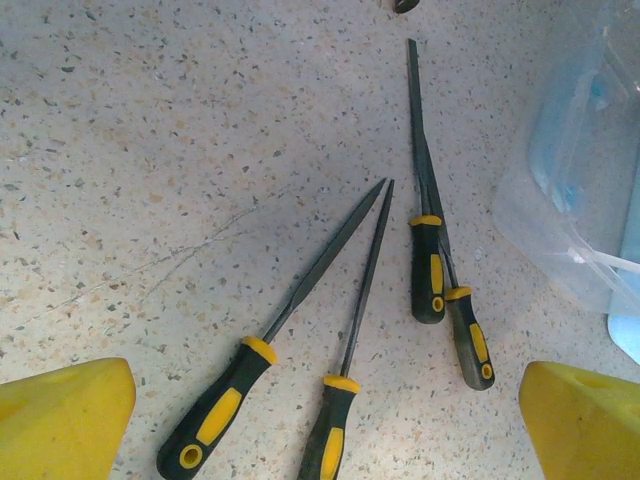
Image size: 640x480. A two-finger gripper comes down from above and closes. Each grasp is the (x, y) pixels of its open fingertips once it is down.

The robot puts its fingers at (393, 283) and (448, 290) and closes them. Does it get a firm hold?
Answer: No

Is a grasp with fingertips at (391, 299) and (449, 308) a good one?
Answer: No

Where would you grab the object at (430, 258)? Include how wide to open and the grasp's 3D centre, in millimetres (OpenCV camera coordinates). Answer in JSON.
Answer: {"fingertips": [[422, 201], [424, 338]], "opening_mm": 79, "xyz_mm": [60, 17, 226]}

